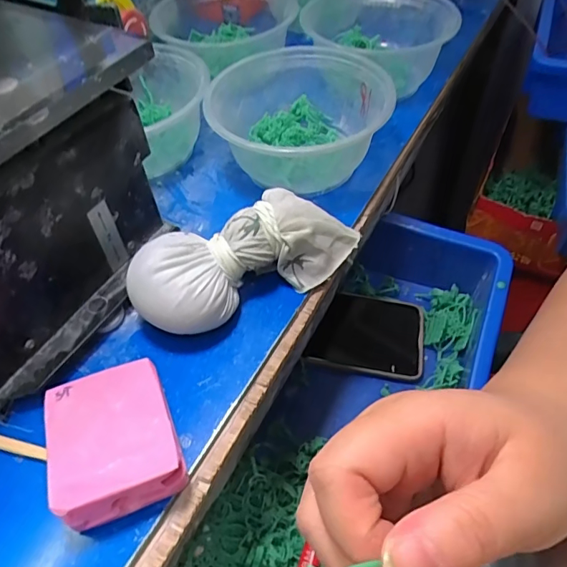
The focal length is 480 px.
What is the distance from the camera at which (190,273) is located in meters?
0.27

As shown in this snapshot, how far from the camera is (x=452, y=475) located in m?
0.15

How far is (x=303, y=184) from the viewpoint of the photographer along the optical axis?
35.3 centimetres

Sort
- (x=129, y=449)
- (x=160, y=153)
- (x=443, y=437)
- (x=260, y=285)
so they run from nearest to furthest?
(x=443, y=437)
(x=129, y=449)
(x=260, y=285)
(x=160, y=153)

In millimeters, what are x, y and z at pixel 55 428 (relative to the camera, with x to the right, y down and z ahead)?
(-113, 72, 235)

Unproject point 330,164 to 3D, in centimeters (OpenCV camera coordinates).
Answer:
(3.3, -8.3, 33.1)

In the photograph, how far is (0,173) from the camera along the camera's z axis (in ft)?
0.71

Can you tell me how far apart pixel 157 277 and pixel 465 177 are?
1.09m

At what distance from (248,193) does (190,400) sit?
17.1cm

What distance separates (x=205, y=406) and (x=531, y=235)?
516 mm

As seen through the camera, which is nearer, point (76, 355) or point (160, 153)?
point (76, 355)

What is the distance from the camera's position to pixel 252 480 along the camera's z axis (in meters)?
0.35

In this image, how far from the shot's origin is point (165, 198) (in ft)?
1.22

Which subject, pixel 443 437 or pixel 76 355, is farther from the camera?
pixel 76 355

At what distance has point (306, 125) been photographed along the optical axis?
394mm

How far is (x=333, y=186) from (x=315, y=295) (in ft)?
0.32

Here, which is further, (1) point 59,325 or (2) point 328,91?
(2) point 328,91

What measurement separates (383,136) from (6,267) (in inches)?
11.92

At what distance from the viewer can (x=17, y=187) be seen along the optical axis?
0.22 metres

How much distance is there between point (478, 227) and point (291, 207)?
432 millimetres

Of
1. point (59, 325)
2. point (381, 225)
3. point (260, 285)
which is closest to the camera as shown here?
point (59, 325)

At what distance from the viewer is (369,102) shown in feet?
1.23

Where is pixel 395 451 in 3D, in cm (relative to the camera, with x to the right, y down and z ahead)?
(3.3, 5.0, 14.2)
